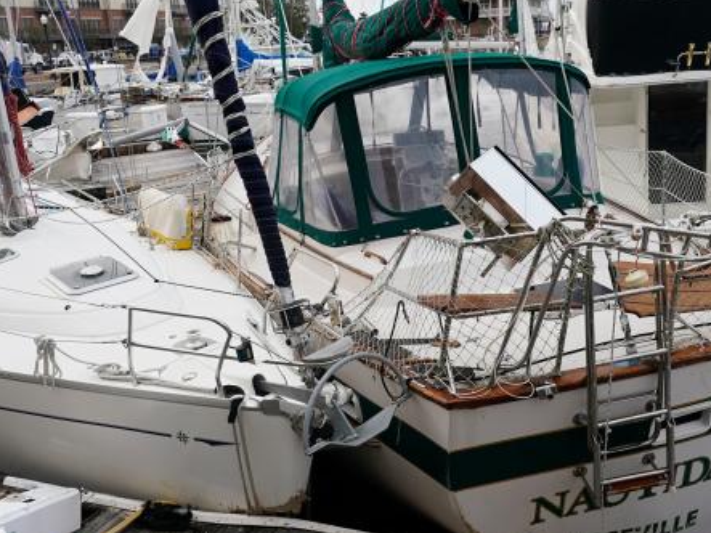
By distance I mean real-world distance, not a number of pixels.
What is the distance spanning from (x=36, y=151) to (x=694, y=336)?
15124 millimetres

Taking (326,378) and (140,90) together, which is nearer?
(326,378)

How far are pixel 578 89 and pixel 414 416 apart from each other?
2.83 m

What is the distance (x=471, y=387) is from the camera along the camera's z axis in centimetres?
326

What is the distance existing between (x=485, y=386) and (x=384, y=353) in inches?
22.9

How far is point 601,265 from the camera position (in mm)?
3551

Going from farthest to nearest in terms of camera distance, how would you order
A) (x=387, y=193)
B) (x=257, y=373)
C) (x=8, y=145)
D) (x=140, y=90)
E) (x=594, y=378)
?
(x=140, y=90) > (x=8, y=145) > (x=387, y=193) > (x=257, y=373) > (x=594, y=378)

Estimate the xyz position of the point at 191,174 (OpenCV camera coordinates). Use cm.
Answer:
(-245, -144, 1209)

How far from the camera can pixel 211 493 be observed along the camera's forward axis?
4.22m

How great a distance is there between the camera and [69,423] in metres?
4.37

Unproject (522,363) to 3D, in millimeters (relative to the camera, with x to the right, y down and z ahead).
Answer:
(740, 427, 3178)

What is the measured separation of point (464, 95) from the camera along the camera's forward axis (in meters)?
4.79

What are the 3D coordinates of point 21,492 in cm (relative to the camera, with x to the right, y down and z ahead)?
(-176, 122, 443)

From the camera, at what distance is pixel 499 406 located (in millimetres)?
3227

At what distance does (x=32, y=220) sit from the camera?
21.2 ft

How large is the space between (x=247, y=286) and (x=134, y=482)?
1.51 metres

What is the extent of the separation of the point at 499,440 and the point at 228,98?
2153 mm

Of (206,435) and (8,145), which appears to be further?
(8,145)

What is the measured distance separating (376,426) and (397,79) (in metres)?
2.38

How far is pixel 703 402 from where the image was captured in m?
3.38

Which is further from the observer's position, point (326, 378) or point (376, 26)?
point (376, 26)

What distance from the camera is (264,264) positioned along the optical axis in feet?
18.1

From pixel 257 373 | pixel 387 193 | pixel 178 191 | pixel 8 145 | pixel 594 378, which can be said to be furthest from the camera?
pixel 178 191
